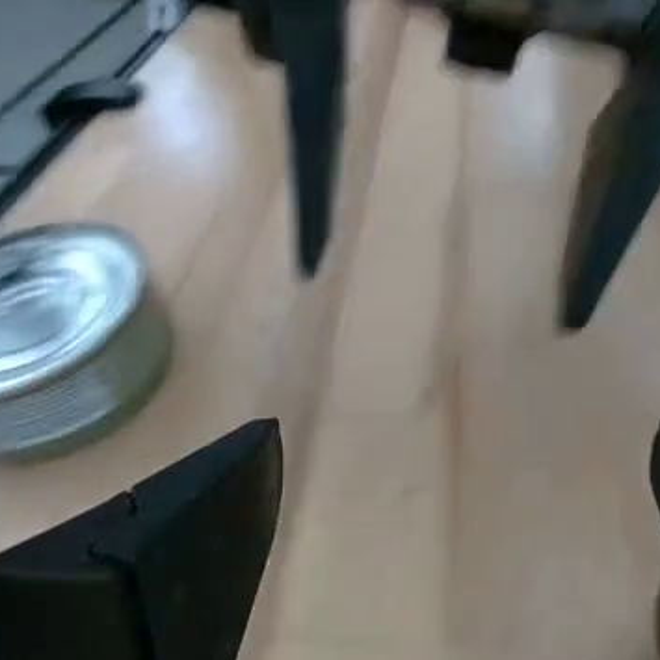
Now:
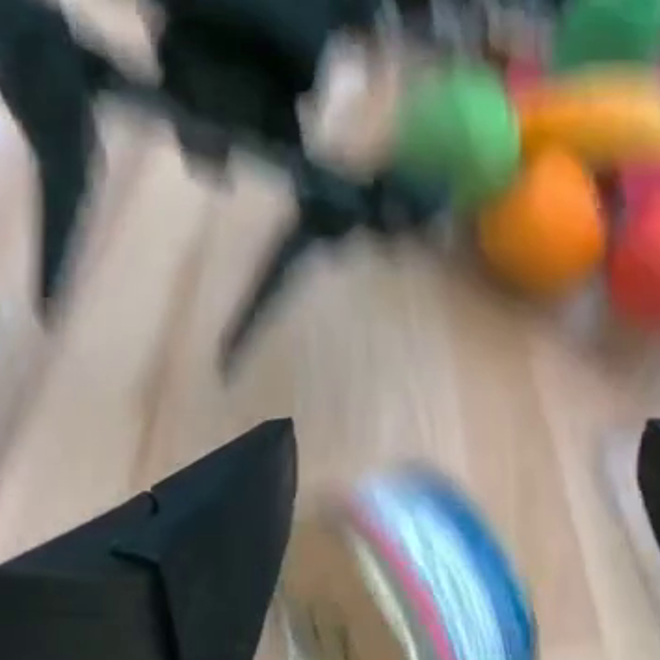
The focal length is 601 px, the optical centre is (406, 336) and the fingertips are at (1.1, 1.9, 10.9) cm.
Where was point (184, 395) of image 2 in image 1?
[487, 365]
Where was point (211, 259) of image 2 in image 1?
[478, 190]
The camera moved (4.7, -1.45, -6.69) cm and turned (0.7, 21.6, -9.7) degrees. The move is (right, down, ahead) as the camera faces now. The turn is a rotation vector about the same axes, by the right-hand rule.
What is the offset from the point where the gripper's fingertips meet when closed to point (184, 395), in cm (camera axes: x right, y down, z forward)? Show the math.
In image 1: (487, 365)
Lens distortion: small
With the camera's turn undone = (487, 365) rotated by (-0.7, -21.6, 9.7) degrees = (251, 367)
Shift in x = 251 − 184 = 67 px
Pixels from centre = 251 − 406 = -155 px
Depth = (focal length × move right − pixels from centre × move ahead) ÷ shift = (601 × 4.7 − (-155) × (-6.69)) ÷ 67 = (2824.7 − 1036.95) ÷ 67 = 1787.75 ÷ 67 = 26.7 cm
Right of the camera = (x − centre x) × depth ÷ focal length = (184 − 406) × 26.7 ÷ 601 = -9.9 cm
Down from the camera = (y − centre y) × depth ÷ focal length = (395 − 336) × 26.7 ÷ 601 = 2.6 cm
From the fingertips = (right, down, depth) − fingertips = (-9.9, 2.6, 26.7) − (1.1, 1.9, 10.9) = (-11.0, 0.7, 15.8) cm
Is that point where the fingertips would close? no
